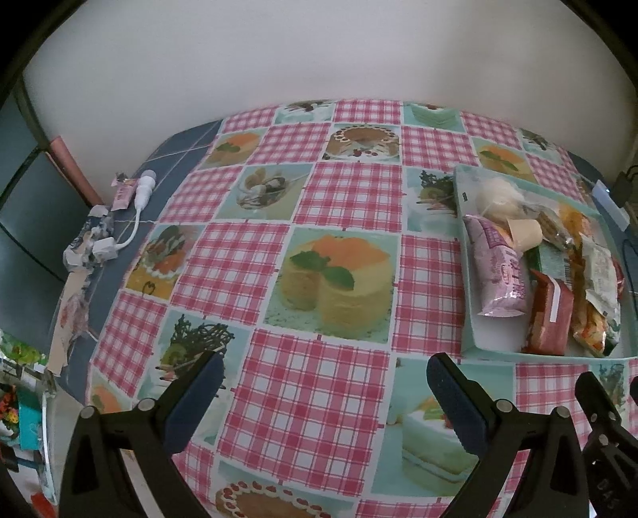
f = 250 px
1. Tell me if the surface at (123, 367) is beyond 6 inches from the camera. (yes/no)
yes
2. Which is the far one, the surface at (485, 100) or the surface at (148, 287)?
the surface at (485, 100)
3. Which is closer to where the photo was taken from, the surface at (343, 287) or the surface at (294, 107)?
the surface at (343, 287)
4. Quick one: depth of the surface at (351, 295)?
8.9 inches
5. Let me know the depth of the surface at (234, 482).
5.8 inches
